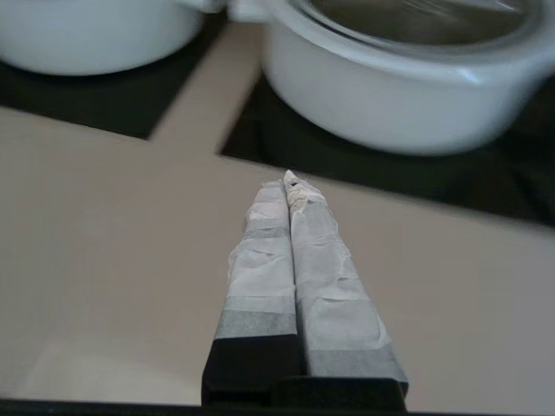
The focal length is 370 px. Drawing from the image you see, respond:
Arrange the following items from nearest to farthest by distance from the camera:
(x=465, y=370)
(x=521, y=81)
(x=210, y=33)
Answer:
(x=465, y=370)
(x=521, y=81)
(x=210, y=33)

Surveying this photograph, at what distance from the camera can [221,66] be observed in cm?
48.8

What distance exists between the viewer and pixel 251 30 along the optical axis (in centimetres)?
53.6

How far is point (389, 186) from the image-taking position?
15.18 inches

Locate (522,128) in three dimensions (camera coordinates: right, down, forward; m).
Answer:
(0.284, -0.092, 0.444)

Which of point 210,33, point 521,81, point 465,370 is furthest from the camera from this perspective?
point 210,33

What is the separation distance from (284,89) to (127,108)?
0.19 meters

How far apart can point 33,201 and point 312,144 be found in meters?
0.30

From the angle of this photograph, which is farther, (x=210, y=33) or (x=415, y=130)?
(x=210, y=33)

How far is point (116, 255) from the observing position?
0.33 meters

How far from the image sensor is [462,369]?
0.955 ft

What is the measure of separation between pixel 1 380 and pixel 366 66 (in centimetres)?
39.5

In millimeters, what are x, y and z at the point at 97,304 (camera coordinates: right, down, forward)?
(-153, 82, 305)

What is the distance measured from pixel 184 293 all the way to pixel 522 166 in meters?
0.37

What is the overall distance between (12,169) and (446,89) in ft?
1.45

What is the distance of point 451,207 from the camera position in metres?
0.38

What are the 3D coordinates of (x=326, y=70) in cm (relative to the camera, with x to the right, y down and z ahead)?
(4.8, -13.5, 36.8)

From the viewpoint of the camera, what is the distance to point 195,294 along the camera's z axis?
0.31m

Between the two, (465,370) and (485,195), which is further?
(485,195)

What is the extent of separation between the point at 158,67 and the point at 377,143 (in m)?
0.30

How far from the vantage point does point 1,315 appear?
0.957 feet

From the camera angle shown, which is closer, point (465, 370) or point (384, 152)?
point (465, 370)

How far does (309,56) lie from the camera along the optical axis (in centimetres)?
37.2
